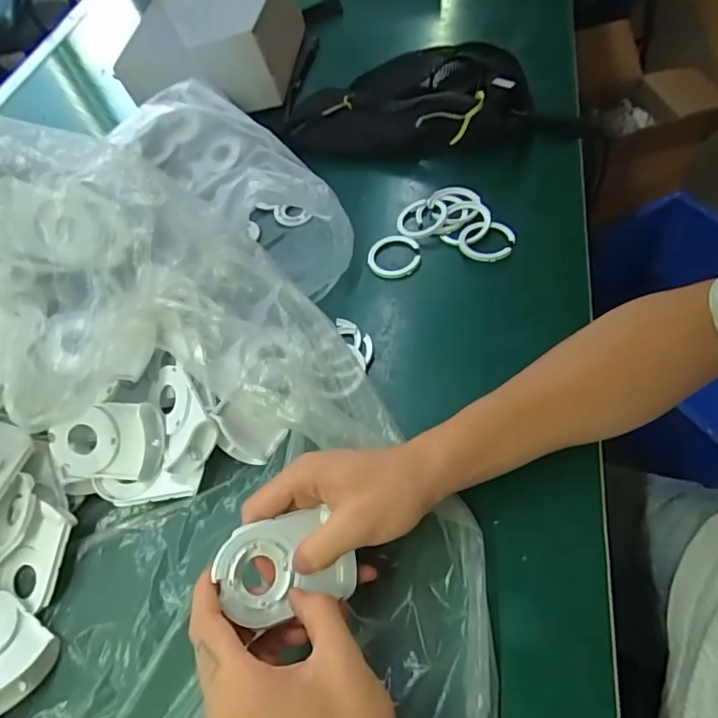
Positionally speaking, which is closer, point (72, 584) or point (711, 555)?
point (72, 584)

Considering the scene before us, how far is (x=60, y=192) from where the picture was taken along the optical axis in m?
0.410

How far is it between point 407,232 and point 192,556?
1.142 feet

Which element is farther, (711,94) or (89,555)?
(711,94)

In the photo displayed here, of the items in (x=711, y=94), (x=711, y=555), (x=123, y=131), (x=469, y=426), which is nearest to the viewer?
(x=469, y=426)

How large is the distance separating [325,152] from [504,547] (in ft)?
1.510

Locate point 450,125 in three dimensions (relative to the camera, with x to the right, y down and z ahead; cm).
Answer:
(9.3, -23.8, 52.9)

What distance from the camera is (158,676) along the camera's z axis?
1.084ft

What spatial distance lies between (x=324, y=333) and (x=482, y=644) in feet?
0.846

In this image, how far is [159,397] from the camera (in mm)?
418

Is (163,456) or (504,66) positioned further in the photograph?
(504,66)

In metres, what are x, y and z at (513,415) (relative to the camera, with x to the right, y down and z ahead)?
(0.096, 0.035, 0.323)

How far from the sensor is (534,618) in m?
0.308

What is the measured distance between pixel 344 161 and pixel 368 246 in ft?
0.481

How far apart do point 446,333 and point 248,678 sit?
11.75 inches

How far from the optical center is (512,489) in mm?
348

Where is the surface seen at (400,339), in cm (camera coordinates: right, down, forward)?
(3.6, -1.7, 45.0)

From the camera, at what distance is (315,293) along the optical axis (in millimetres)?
491

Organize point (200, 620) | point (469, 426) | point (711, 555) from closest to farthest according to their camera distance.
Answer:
point (200, 620) < point (469, 426) < point (711, 555)

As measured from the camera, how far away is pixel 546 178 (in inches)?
21.98

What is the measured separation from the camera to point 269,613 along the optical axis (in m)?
0.294

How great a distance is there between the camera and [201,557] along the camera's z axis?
1.235ft

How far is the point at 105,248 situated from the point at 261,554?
290 millimetres
